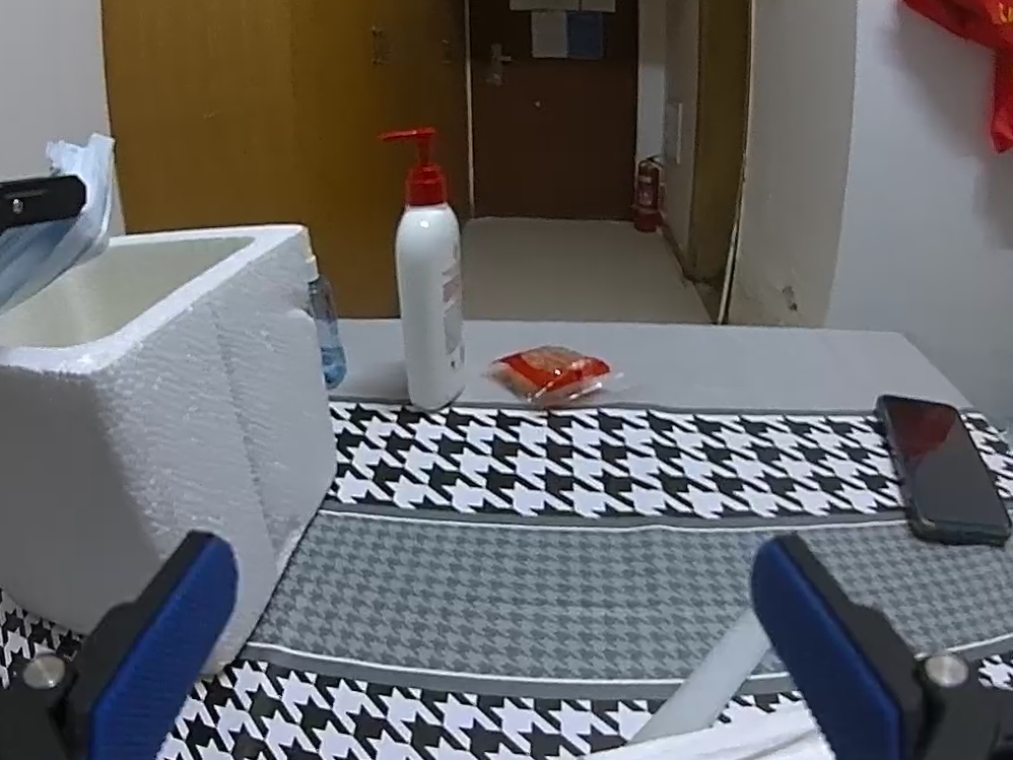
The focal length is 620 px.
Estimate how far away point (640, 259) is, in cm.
319.8
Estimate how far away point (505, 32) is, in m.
3.458
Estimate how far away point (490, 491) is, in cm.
37.4
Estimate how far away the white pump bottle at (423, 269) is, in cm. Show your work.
True size ≈ 4.7 cm
Opposite edges: (396, 272), (461, 266)
Apparent size = √((461 - 396)² + (272 - 266)²) = 65 px
Distance from the camera = focal length × true size / apparent size = 620 × 4.7 / 65 = 44.8 cm
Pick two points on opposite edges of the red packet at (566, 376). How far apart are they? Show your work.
True size ≈ 10.0 cm
Opposite edges: (488, 376), (610, 376)
Apparent size = 610 - 488 = 122 px
